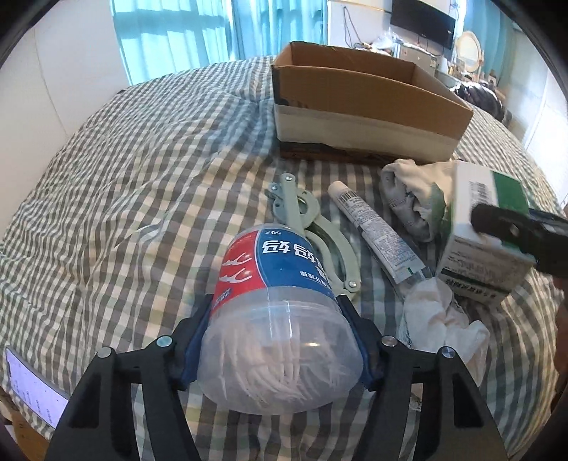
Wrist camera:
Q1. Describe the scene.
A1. A black gripper holds a clear rounded container with a red, white and blue label over a bed with a wavy striped cover. Around it lie a green and white box, a grey-green hinged object, a white tube-like item, and some crumpled cloth and plastic. An open cardboard box sits behind them, with bright blue curtains in the background.

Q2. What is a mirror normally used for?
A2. It is used for seeing your own reflection.

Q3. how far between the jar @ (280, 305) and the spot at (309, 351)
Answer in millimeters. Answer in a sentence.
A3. The jar @ (280, 305) and the spot at (309, 351) are 19 mm apart.

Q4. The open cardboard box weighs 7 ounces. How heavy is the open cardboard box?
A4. 7 ounces

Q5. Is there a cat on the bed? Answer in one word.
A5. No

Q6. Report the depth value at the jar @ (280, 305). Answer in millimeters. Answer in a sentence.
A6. The depth at the jar @ (280, 305) is 75 mm.

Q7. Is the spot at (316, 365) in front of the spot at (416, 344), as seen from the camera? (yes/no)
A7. Yes.

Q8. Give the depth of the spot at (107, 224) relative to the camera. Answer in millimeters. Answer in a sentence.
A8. Along the camera's viewing axis, the spot at (107, 224) is 180 mm out.

